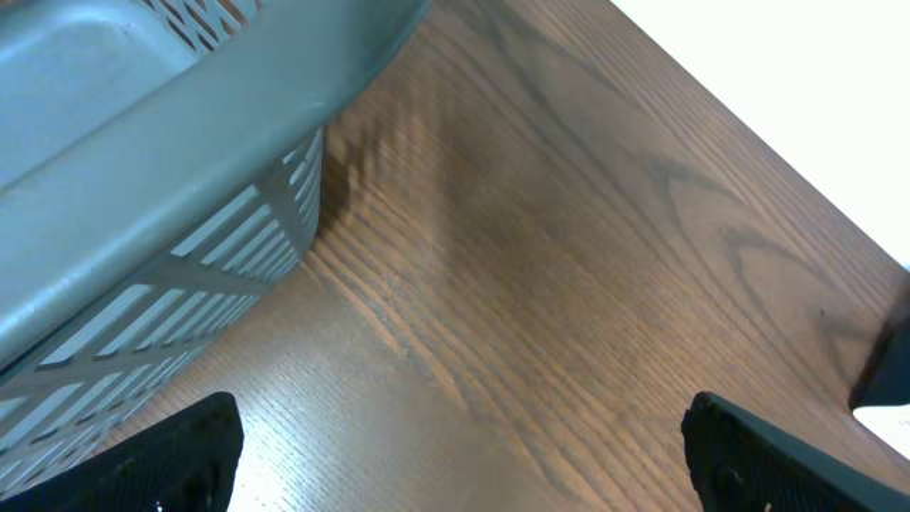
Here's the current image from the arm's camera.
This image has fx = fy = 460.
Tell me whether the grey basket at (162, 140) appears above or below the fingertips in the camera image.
In the camera image, the grey basket at (162, 140) is above the fingertips.
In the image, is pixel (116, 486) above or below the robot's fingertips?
Pixel (116, 486) appears below the robot's fingertips in the image.
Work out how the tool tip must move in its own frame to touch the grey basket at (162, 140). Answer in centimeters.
Estimate: 5.1 cm left, 5.5 cm up and 1.0 cm forward.
